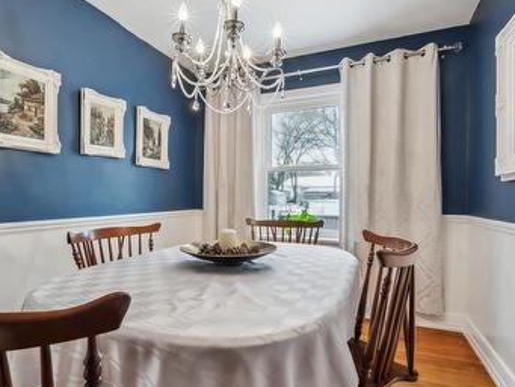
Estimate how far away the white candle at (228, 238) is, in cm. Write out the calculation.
Edges: (228, 228), (228, 250)
True size: about 10.0 cm
Size in the image = 250 - 228 = 22 px
Focal length: about 330 px
Depth = focal length * true size / size in the image = 330 * 10.0 / 22 = 150.0 cm
